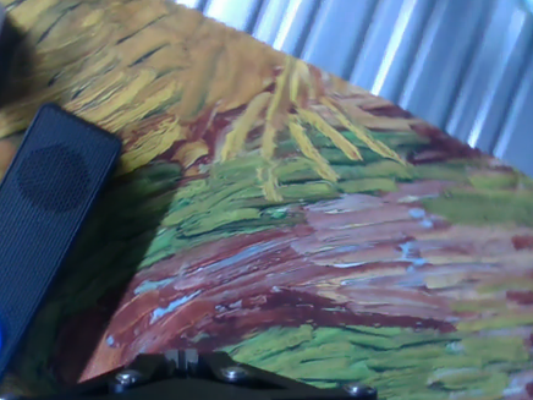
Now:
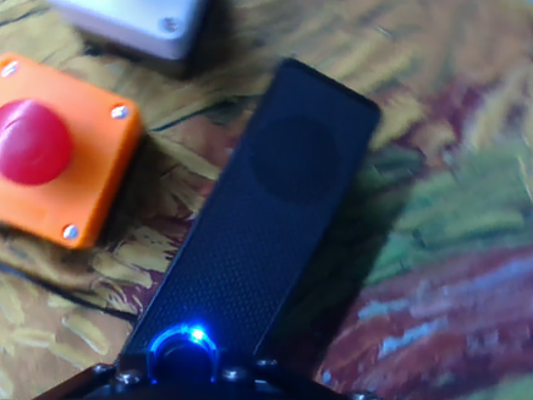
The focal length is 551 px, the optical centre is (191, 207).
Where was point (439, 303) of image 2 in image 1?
[195, 280]
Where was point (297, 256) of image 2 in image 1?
[57, 251]
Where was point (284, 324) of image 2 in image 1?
[76, 304]
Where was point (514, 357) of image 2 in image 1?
[253, 318]
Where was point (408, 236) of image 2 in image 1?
[172, 230]
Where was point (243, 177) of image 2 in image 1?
[13, 193]
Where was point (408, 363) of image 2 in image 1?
[172, 329]
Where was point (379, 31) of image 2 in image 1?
[149, 70]
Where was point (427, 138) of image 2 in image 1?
[186, 154]
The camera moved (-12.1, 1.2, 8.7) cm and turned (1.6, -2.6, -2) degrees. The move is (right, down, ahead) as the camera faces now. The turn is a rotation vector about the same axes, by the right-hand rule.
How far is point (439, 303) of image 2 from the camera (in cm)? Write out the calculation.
In image 1: (195, 280)
Lens distortion: small
Without the rotation = (195, 280) rotated by (-1.6, 2.6, 2) degrees = (217, 296)
Disparity in x = 217 - 439 = -222 px
Pixels from centre = 217 - 191 = 26 px
Depth = (focal length * move right - pixels from centre * move ahead) / disparity = (551 * (-12.1) - 26 * 8.7) / (-222) = (-6667.1 - 226.2) / (-222) = -6893.3 / (-222) = 31.1 cm
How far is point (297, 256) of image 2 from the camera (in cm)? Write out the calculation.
In image 1: (57, 251)
Lens distortion: small
Without the rotation = (57, 251) rotated by (-1.6, 2.6, 2) degrees = (81, 262)
Disparity in x = 81 - 297 = -216 px
Pixels from centre = 81 - 191 = -110 px
Depth = (focal length * move right - pixels from centre * move ahead) / disparity = (551 * (-12.1) - (-110) * 8.7) / (-216) = (-6667.1 - (-957)) / (-216) = -5710.1 / (-216) = 26.4 cm
